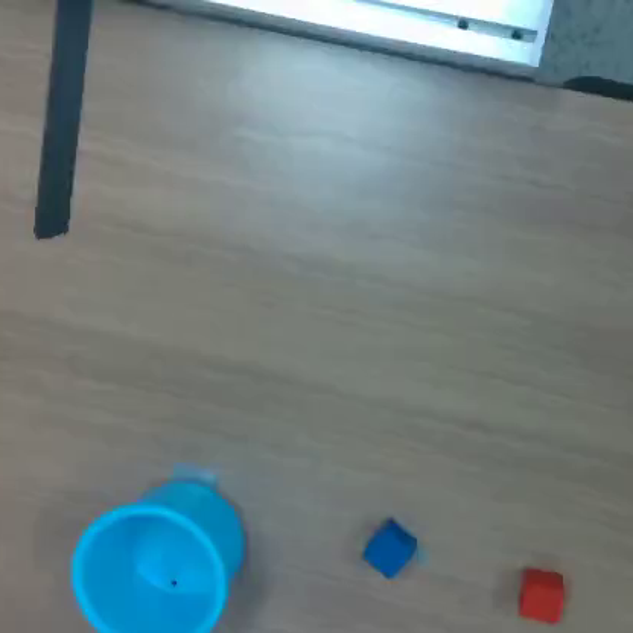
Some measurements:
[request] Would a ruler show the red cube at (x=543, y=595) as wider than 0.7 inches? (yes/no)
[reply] yes
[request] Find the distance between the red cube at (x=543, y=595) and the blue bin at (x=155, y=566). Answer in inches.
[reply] 10.5
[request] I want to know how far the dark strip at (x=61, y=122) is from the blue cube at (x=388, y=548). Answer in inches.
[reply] 13.7
